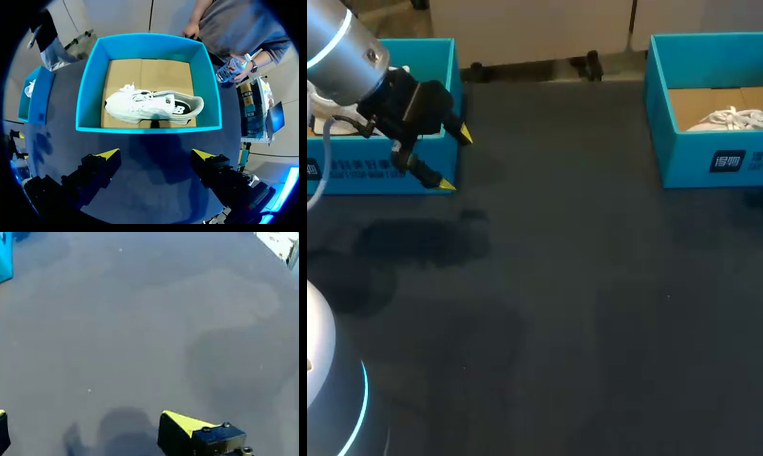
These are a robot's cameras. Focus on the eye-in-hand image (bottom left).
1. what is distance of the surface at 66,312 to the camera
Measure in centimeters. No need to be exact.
34 centimeters
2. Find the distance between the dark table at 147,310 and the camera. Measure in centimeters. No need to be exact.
35 centimeters
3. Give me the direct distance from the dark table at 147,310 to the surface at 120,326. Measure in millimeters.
55 millimeters
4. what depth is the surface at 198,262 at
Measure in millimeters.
419 millimeters
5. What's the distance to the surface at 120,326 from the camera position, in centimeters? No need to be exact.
34 centimeters
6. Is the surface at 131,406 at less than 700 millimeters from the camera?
yes
